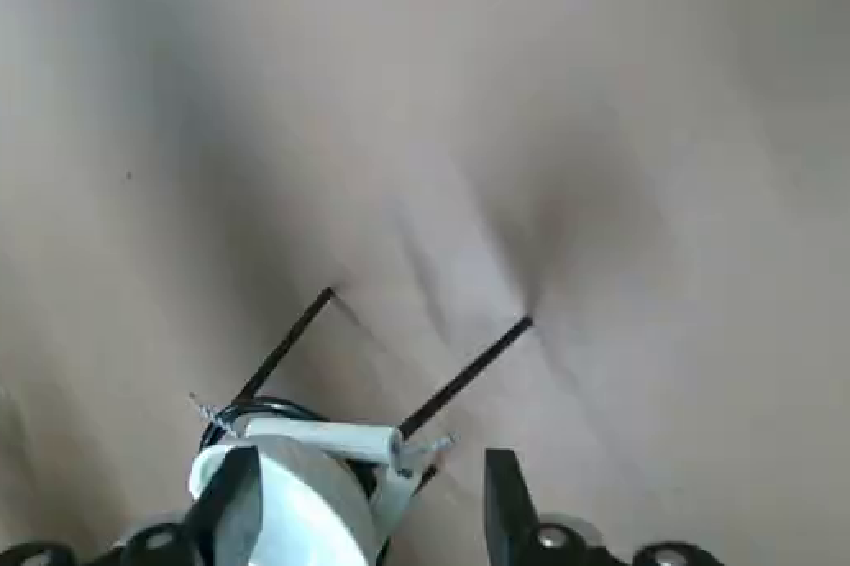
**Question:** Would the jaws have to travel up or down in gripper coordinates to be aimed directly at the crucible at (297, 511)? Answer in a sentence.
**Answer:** In the gripper's frame, the vertical direction toward the crucible at (297, 511) is down.

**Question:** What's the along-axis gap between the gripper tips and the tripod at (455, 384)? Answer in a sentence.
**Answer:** Measured along the approach axis, the fingertips are short of the tripod at (455, 384) by 12.2 cm.

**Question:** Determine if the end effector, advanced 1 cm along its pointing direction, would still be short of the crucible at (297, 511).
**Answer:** yes

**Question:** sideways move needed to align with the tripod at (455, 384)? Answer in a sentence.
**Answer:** Laterally, the tripod at (455, 384) lies away from the gripper tips by 2.8 cm to the right.

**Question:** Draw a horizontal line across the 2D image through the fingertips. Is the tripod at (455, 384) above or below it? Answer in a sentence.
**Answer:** In the 2D image, the tripod at (455, 384) is above the fingertips.

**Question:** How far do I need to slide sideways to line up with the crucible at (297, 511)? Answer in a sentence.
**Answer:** Laterally, the crucible at (297, 511) lies away from the gripper tips by 2.3 cm to the left.

